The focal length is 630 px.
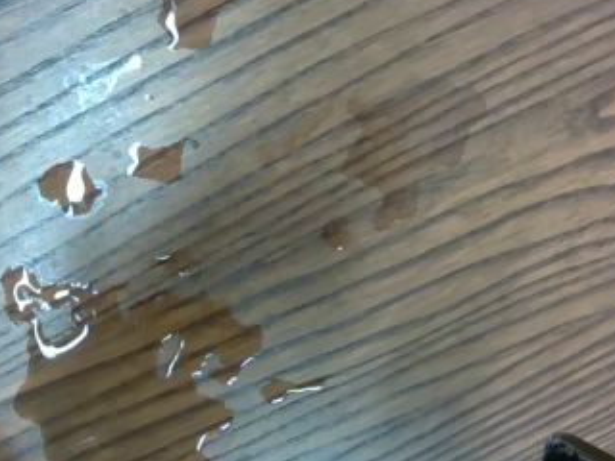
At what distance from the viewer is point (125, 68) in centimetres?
18.5

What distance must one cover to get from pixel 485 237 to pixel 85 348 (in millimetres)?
136

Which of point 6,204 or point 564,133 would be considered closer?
point 6,204

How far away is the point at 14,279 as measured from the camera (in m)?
0.186

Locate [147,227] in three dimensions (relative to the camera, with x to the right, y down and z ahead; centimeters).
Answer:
(-5.1, -0.1, 19.2)

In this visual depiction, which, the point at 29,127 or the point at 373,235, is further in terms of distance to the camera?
the point at 373,235

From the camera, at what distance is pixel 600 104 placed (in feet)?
0.715

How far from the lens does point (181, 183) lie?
0.193m

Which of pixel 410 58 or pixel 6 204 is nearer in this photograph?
pixel 6 204

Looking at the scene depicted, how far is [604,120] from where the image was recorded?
21.9 cm

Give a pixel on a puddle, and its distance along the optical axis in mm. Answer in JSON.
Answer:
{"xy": [135, 375], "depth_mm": 198}

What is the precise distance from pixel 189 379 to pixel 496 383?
106 mm

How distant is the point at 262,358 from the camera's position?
0.206 meters

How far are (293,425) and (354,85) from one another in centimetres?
11.4

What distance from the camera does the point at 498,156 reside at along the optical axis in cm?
21.3

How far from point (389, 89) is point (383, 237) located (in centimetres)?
4.7

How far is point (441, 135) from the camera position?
0.683 feet

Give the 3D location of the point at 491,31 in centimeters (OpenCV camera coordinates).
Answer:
(5.8, -6.3, 20.7)
